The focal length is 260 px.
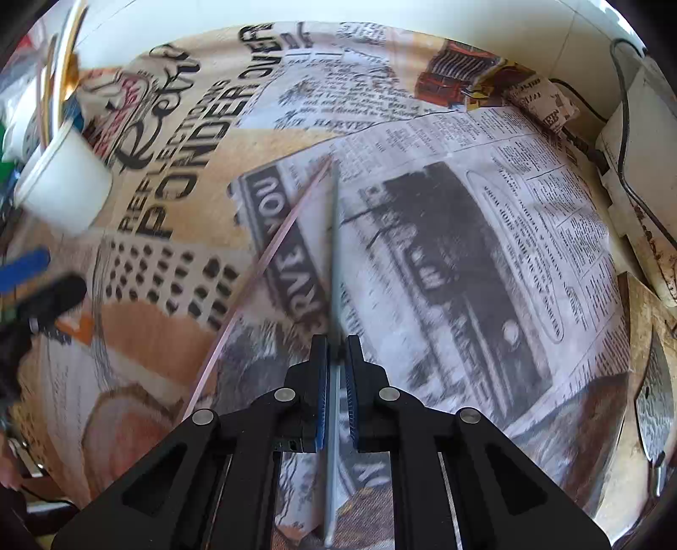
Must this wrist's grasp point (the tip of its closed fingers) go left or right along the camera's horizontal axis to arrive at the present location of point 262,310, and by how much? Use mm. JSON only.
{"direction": "left", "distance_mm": 38}

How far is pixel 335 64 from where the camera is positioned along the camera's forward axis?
0.720 feet

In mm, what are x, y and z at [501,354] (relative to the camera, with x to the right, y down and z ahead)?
(97, 43, 122)

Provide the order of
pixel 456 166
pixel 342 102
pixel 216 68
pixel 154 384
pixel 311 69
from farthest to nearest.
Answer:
pixel 216 68 > pixel 311 69 > pixel 342 102 > pixel 456 166 > pixel 154 384

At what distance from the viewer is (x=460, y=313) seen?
0.428ft

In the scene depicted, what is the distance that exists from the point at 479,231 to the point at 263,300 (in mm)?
137

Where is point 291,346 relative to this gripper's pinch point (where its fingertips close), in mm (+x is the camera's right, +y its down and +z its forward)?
(-21, -2, 1)

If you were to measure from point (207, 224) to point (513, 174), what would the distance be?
0.23 m

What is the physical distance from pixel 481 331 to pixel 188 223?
0.20m

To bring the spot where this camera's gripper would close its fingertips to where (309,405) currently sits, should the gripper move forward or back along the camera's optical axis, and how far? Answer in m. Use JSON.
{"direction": "back", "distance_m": 0.055}

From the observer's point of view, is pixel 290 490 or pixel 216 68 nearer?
pixel 290 490

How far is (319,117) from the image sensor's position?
0.611 feet

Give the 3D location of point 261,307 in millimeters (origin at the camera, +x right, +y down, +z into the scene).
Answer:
(-37, 15, 138)

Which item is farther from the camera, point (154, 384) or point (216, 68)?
point (216, 68)

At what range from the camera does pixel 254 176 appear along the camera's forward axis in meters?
0.17

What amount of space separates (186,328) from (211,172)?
117mm

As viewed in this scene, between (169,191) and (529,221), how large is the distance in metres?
0.27

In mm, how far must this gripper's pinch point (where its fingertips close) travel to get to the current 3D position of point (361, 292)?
34

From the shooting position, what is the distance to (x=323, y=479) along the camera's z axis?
10.7 cm

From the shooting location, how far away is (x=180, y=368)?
128 millimetres

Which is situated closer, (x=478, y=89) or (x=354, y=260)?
(x=354, y=260)

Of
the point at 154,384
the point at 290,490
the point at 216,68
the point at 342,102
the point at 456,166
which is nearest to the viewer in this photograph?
the point at 290,490

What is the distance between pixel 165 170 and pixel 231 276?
131 mm

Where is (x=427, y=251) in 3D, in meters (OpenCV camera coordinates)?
(0.055, -0.016, 0.141)

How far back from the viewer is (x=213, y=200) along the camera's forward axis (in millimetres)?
163

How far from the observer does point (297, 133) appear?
18.0cm

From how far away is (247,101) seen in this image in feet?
0.67
